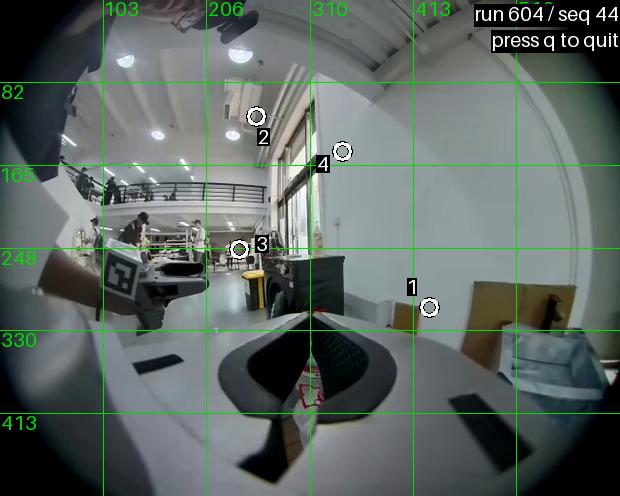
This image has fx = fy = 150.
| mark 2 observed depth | 4.01 m |
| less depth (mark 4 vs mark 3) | mark 4 |
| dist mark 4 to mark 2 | 4.61 m |
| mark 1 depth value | 0.81 m |
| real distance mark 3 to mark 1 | 6.92 m |
